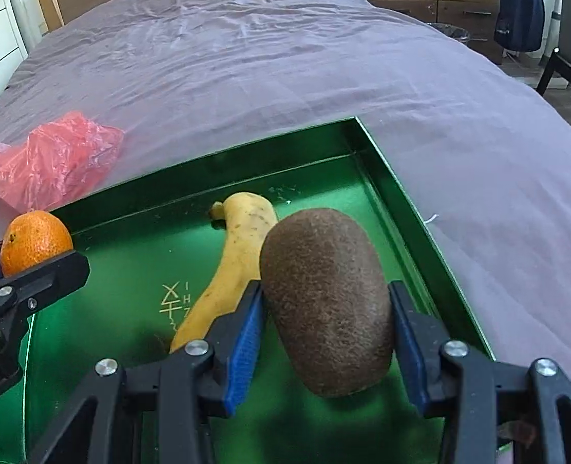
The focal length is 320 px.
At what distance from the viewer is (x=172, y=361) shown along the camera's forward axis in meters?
0.077

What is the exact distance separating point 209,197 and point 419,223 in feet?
0.504

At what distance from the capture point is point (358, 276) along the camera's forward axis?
0.102 m

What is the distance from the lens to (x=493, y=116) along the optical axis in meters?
0.232

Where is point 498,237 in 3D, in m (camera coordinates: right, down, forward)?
(0.128, 0.006, 0.160)

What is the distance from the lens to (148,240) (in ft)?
0.732

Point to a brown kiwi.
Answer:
(327, 303)

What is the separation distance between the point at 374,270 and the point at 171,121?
288mm

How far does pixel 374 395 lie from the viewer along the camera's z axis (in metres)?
0.133

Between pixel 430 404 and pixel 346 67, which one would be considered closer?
pixel 430 404

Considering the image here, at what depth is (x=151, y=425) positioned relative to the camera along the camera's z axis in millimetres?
140

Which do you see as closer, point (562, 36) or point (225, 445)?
point (225, 445)

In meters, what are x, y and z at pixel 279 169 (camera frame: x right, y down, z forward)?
(-0.005, -0.047, 0.237)

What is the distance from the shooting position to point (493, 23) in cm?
107.7

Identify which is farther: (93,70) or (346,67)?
(93,70)

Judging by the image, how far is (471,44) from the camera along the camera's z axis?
3.884 ft

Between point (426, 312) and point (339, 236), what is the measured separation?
0.269 ft

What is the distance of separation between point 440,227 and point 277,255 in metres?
0.116

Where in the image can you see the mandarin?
(36, 241)
